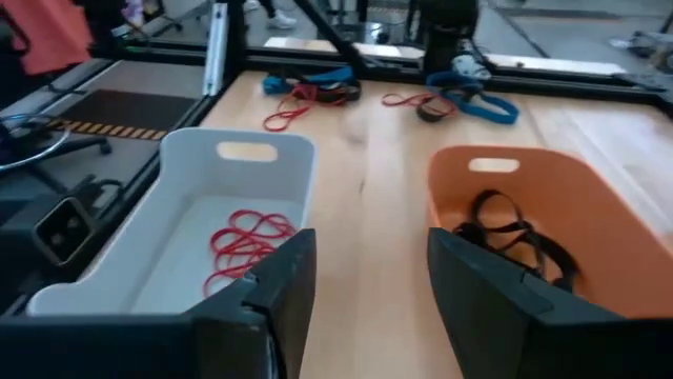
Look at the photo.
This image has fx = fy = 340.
Someone sees this photo directly on a screen. Which half, left or right, should they look at to find the part of the orange basket near (569, 203)? right
Would someone who claims the white basket near (150, 272) lies left of the image centre be mistaken? no
